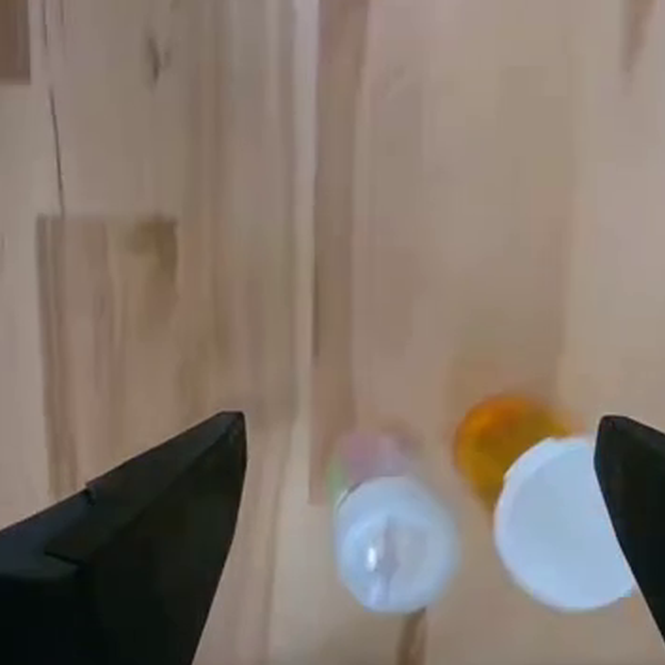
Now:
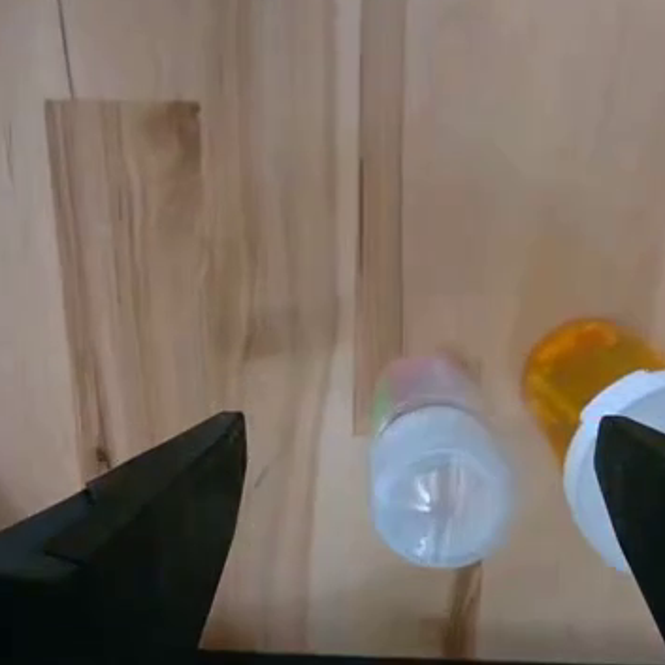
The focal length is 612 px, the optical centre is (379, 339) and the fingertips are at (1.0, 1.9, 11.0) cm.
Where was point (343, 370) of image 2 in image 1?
[301, 446]
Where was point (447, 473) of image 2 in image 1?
[395, 532]
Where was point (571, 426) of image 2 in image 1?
[498, 486]
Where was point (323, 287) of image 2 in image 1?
[283, 371]
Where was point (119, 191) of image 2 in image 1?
[102, 295]
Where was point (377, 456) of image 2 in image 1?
[340, 518]
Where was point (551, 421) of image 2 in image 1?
[480, 483]
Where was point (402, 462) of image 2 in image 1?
[361, 521]
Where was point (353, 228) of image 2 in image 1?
[309, 322]
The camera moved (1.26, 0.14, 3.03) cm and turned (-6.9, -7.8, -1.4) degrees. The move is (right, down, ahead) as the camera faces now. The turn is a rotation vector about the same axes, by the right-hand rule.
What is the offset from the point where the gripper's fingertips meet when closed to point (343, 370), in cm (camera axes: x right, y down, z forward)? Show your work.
Match in image 1: (301, 446)
Lens distortion: small
Corrected for the turn = (301, 446) rotated by (6.9, 7.8, 1.4) degrees = (384, 370)
Shift in x = 384 - 343 = 41 px
Pixels from centre = 384 - 379 = 5 px
Depth = (focal length * move right - pixels from centre * move ahead) / shift = (612 * 1.26 - 5 * 3.03) / 41 = (771.12 - 15.15) / 41 = 755.97 / 41 = 18.4 cm
Right of the camera = (x - centre x) * depth / focal length = (343 - 379) * 18.4 / 612 = -1.1 cm
Down from the camera = (y - centre y) * depth / focal length = (370 - 339) * 18.4 / 612 = 0.9 cm
Offset = (right, down, depth) - fingertips = (-1.1, 0.9, 18.4) - (1.0, 1.9, 11.0) = (-2.1, -1.0, 7.4) cm
Between the fingers? no
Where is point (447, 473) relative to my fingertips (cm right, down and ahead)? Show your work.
Match in image 1: (395, 532)
Lens distortion: small
Corrected for the turn = (395, 532) rotated by (6.9, 7.8, 1.4) degrees = (474, 457)
Shift in x = 474 - 447 = 27 px
Pixels from centre = 474 - 379 = 95 px
Depth = (focal length * move right - pixels from centre * move ahead) / shift = (612 * 1.26 - 95 * 3.03) / 27 = (771.12 - 287.85) / 27 = 483.27 / 27 = 17.9 cm
Right of the camera = (x - centre x) * depth / focal length = (447 - 379) * 17.9 / 612 = 2.0 cm
Down from the camera = (y - centre y) * depth / focal length = (473 - 339) * 17.9 / 612 = 3.9 cm
Offset = (right, down, depth) - fingertips = (2.0, 3.9, 17.9) - (1.0, 1.9, 11.0) = (1.0, 2.0, 6.9) cm
Between the fingers? no
